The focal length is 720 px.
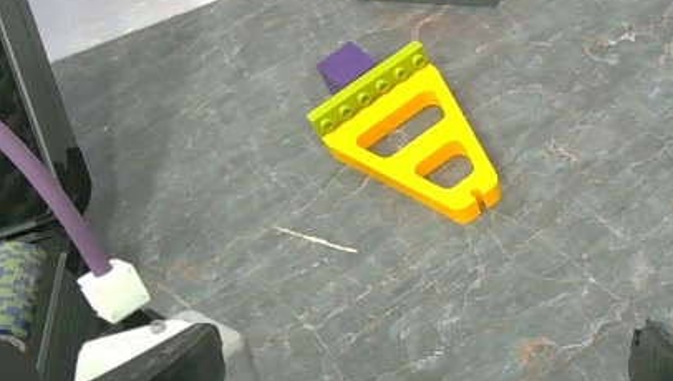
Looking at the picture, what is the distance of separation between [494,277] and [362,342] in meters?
0.087

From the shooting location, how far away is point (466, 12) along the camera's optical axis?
567 millimetres

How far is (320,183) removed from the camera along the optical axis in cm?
50.8

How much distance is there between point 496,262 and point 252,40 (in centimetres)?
32.7

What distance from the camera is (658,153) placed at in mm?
422

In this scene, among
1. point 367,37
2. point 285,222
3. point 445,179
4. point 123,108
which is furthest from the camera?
point 123,108

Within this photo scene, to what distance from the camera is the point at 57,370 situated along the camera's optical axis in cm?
43.4

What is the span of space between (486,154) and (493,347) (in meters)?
0.140

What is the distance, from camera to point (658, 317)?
1.176ft

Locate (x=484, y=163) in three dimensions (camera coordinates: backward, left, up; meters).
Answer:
(-0.446, -0.094, 0.017)

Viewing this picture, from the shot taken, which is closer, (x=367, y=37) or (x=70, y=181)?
(x=70, y=181)

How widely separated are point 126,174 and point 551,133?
330 millimetres

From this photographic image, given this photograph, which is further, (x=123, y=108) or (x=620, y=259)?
(x=123, y=108)

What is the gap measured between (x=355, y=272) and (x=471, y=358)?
99 mm

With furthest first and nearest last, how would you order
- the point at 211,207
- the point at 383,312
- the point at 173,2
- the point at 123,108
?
1. the point at 173,2
2. the point at 123,108
3. the point at 211,207
4. the point at 383,312

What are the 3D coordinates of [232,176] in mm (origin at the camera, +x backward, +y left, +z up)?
(-546, 74, 9)

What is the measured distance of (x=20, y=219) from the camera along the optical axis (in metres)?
0.522

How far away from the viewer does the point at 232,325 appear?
0.460m

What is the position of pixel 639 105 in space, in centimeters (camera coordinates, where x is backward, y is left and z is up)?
(-45.0, -19.6, 5.6)

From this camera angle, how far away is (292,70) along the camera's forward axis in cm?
59.9

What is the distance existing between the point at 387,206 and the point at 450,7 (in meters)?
0.196

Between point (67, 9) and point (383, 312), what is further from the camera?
point (67, 9)

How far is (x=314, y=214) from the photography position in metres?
0.493
